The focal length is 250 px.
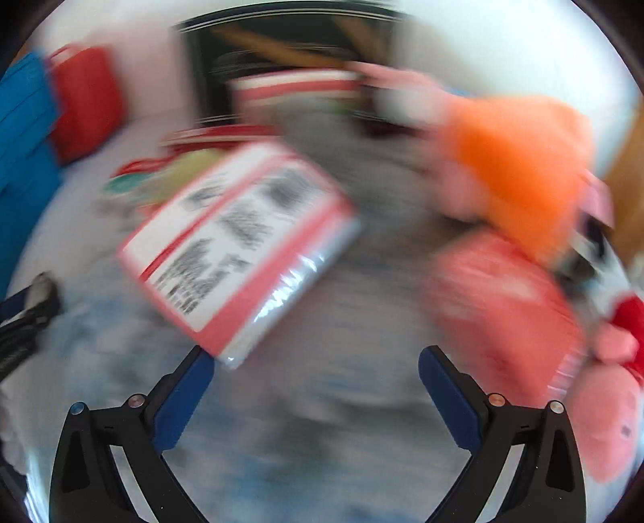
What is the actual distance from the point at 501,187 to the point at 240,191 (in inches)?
6.54

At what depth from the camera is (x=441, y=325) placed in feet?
0.508

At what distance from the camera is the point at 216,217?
12.0cm

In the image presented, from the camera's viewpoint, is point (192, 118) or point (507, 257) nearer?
point (507, 257)

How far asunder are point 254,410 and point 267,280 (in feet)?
0.255

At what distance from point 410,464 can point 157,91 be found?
0.673 metres

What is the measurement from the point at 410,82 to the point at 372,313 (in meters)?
0.209

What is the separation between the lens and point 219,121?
30.3 centimetres

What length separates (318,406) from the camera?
0.422ft

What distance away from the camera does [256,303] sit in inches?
4.59

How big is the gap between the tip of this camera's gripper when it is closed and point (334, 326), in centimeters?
2.8

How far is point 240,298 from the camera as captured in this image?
0.114 metres

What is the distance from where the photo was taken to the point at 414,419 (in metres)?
0.123

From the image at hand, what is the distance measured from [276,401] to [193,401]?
5.9 centimetres

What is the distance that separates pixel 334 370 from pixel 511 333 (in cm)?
10.8

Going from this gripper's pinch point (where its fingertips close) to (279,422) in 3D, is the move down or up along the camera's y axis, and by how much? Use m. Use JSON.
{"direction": "down", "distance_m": 0.048}

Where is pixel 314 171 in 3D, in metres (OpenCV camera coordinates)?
(-0.002, -0.059, 0.137)

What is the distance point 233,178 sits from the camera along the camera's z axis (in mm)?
126

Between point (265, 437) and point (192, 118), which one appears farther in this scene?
point (192, 118)

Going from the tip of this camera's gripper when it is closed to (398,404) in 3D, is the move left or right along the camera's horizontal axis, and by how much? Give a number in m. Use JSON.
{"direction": "right", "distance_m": 0.048}

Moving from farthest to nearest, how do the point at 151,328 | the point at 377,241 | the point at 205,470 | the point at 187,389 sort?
the point at 377,241, the point at 151,328, the point at 205,470, the point at 187,389

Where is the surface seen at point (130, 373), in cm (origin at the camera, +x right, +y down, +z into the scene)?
(-13.2, 7.1, 12.9)

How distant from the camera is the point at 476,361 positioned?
13.6cm

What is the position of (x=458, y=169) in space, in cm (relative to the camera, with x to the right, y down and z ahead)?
(10.4, -7.7, 15.0)

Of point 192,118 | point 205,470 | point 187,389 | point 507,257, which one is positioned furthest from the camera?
point 192,118

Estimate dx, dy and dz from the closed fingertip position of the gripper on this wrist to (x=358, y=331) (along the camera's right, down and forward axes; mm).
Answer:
(25, 0, 24)
